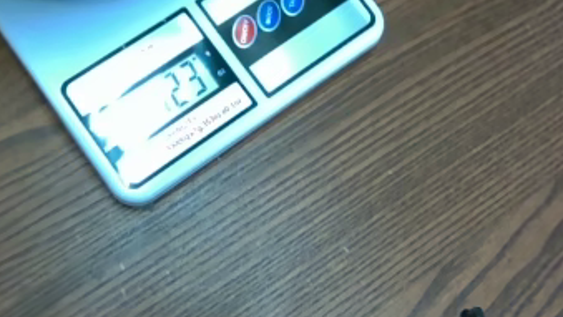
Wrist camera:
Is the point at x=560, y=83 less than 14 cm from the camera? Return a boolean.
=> false
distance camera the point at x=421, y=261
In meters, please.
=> 0.25
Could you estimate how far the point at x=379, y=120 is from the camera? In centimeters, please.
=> 27
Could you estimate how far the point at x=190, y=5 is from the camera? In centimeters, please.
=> 24
